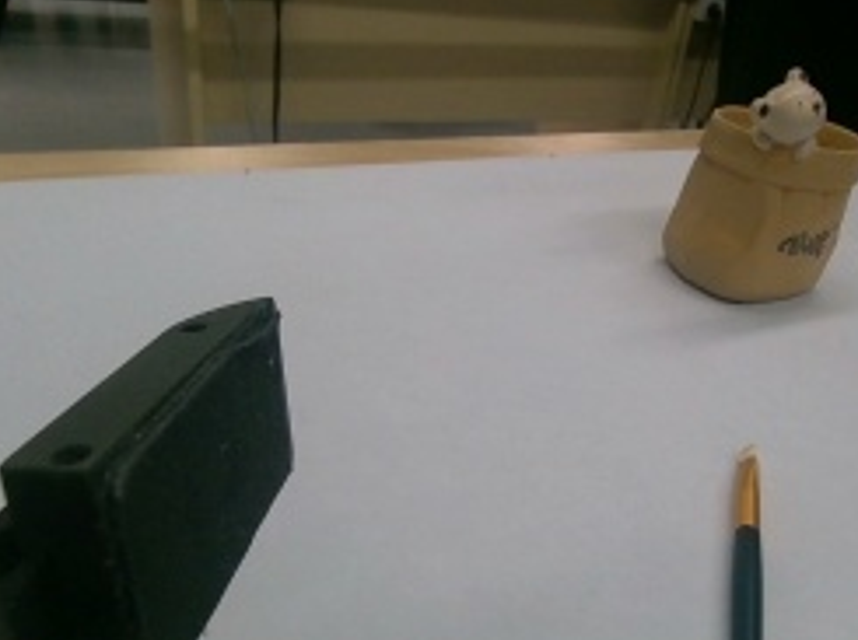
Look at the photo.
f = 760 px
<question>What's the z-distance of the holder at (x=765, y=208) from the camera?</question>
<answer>0.339 meters</answer>
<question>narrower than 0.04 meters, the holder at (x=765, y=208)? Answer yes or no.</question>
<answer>no</answer>
